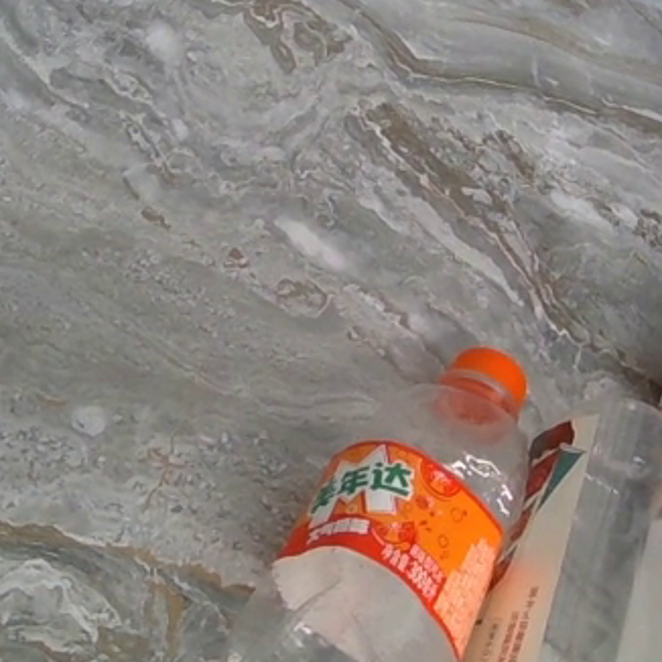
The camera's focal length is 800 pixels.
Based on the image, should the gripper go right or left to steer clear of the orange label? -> Left
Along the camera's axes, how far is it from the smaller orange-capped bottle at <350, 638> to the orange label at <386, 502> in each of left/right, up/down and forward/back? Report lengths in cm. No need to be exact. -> Right by 1 centimetre, up by 3 centimetres and forward by 3 centimetres
